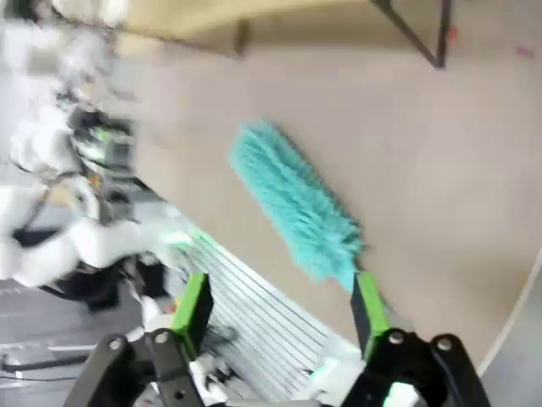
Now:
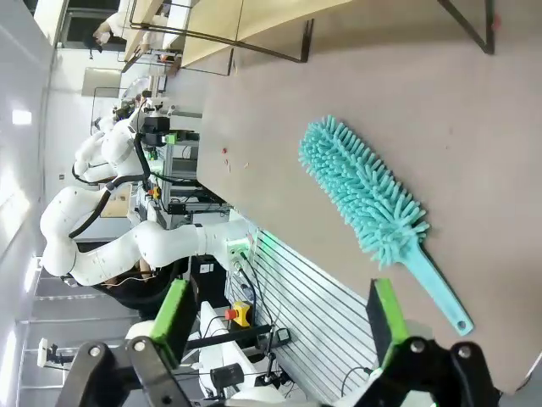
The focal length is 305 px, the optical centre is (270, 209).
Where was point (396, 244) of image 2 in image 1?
[329, 260]
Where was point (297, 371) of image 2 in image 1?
[244, 370]
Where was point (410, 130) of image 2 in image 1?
[346, 142]
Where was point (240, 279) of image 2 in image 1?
[181, 275]
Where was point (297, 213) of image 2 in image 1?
[231, 218]
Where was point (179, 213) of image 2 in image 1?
[121, 203]
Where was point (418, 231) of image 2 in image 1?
[352, 248]
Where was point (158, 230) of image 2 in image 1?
[97, 231]
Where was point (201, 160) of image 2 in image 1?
[138, 155]
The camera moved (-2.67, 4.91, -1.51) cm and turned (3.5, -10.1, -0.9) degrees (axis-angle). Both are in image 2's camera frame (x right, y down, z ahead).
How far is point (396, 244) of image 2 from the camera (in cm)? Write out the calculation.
In image 1: (329, 260)
Lens distortion: too large to triangulate
Estimated depth ≈ 39.7 cm
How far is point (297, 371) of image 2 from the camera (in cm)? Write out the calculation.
In image 1: (244, 370)
Lens distortion: too large to triangulate
Estimated depth ≈ 86.6 cm
